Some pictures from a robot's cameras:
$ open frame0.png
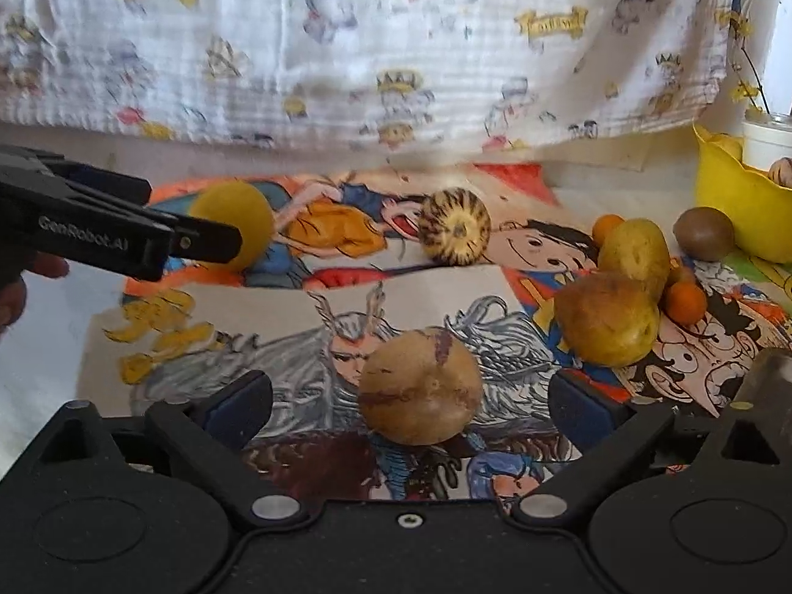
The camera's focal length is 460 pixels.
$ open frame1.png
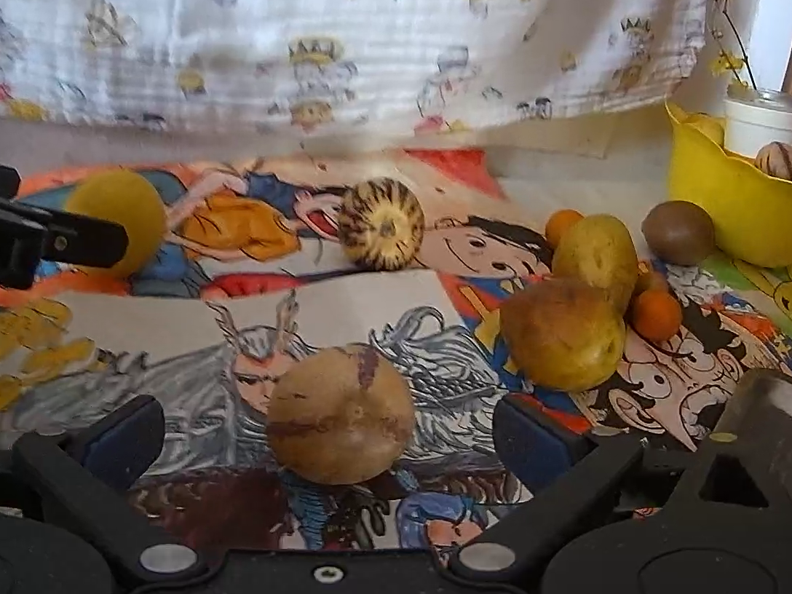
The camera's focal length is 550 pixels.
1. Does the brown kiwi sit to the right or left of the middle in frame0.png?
right
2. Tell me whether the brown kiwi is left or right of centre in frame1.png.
right
